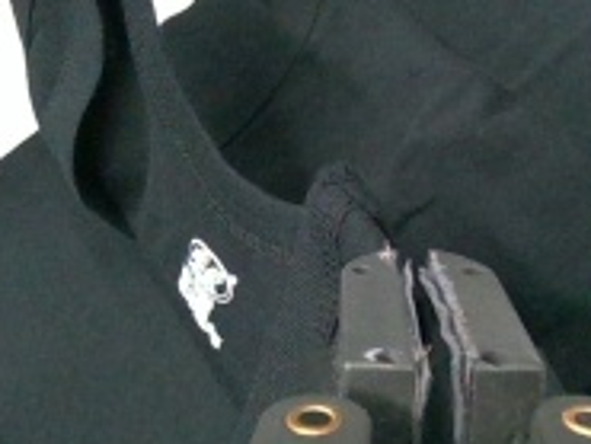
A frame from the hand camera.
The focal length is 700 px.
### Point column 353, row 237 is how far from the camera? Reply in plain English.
The depth of point column 353, row 237 is 0.154m.

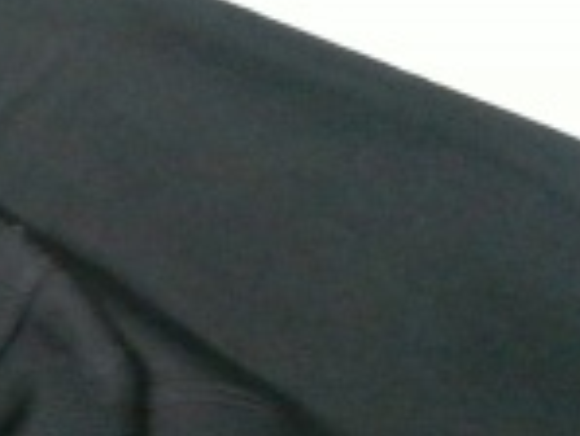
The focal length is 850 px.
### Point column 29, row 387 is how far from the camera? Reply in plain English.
The depth of point column 29, row 387 is 0.156m.

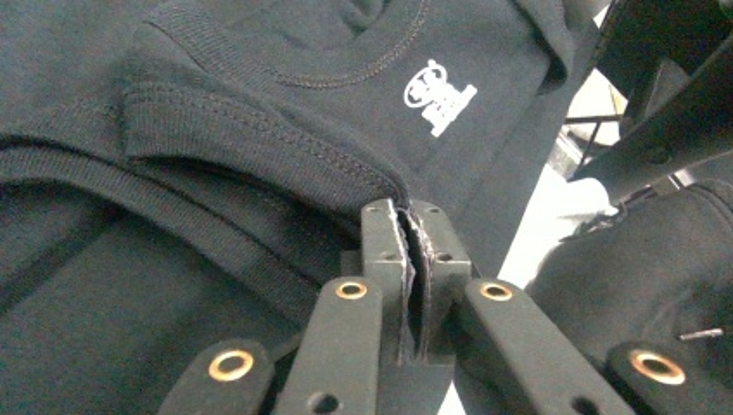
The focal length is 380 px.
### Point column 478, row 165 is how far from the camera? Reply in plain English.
The depth of point column 478, row 165 is 0.174m.

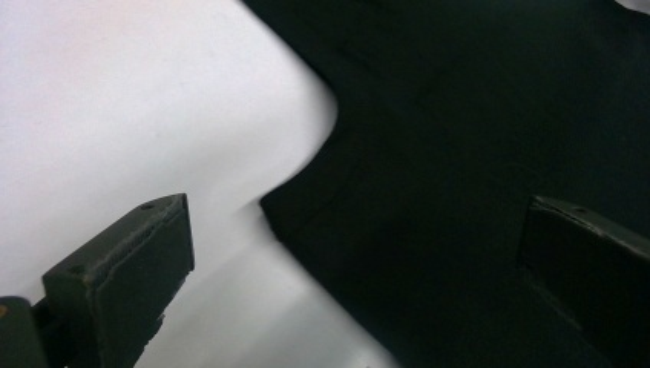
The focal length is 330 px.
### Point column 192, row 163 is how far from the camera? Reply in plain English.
The depth of point column 192, row 163 is 0.137m.

